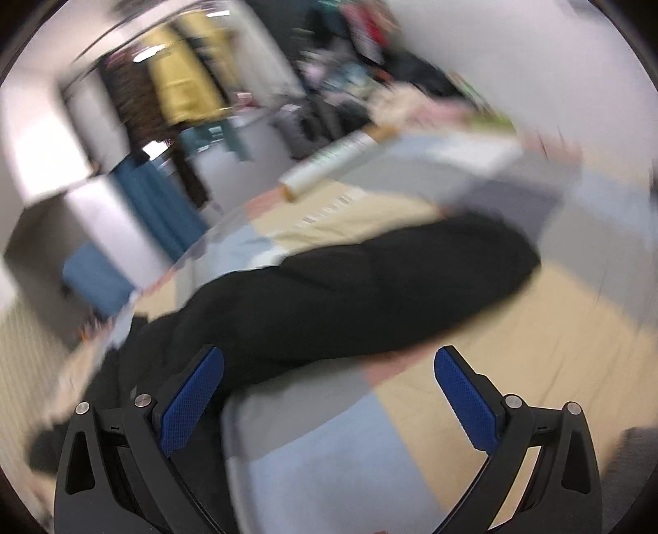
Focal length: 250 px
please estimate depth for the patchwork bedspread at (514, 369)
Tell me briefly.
About 155mm from the camera.
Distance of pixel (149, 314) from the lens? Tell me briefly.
Somewhere near 590mm.
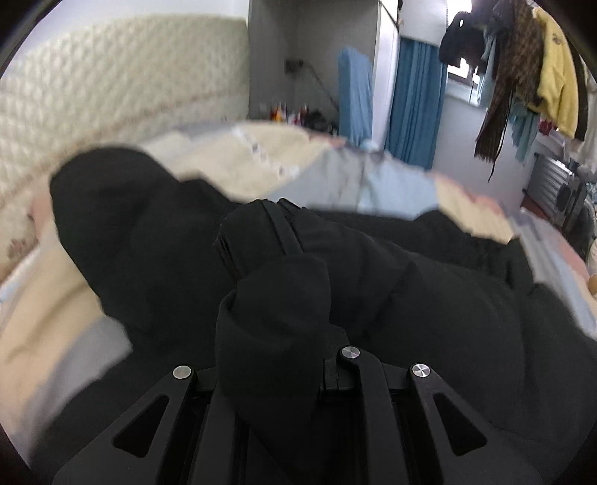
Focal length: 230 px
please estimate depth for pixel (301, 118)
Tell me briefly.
About 943mm from the camera.
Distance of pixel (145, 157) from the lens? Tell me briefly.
Somewhere near 250mm.
